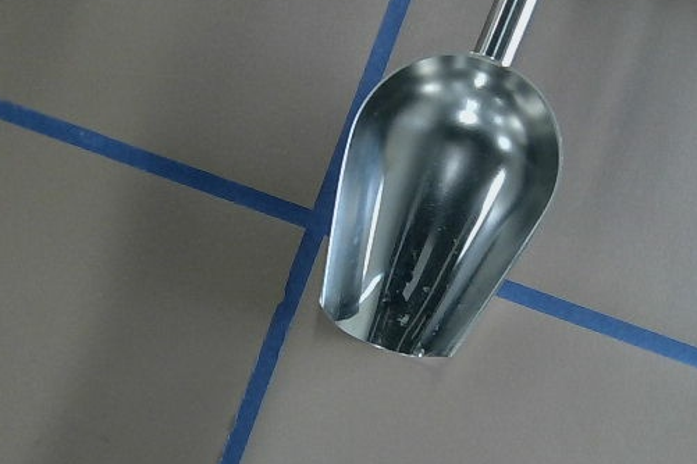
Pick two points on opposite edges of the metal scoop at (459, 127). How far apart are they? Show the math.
Actual span: about 9.0 cm
Endpoints: (362, 106), (559, 149)
Span in pixels = sqrt((559 - 362)^2 + (149 - 106)^2) = 202 px
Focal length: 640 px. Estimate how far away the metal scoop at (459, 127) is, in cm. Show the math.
Depth = focal length * actual span / span in pixels = 640 * 9.0 / 202 = 28.5 cm
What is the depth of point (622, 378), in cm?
32.7
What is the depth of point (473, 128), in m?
0.29
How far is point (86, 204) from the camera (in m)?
0.32
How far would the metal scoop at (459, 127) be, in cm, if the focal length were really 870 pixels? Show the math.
Depth = focal length * actual span / span in pixels = 870 * 9.0 / 202 = 38.8 cm
